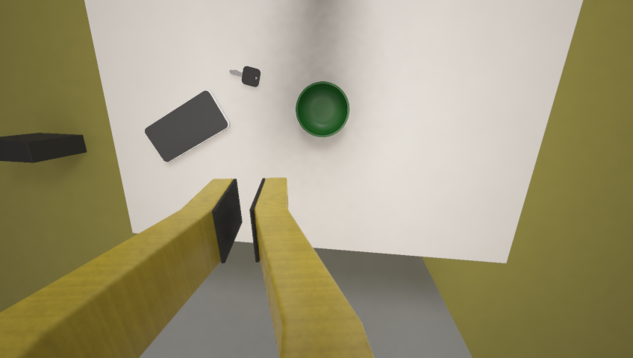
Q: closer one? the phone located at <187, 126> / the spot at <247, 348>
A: The phone located at <187, 126>.
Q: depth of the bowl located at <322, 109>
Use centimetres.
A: Approximately 39.4 cm.
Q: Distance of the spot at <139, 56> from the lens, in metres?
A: Approximately 0.402 m.
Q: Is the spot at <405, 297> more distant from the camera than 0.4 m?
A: Yes.
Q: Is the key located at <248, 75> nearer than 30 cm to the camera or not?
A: No.
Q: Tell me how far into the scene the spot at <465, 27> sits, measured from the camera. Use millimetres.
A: Approximately 347 mm.
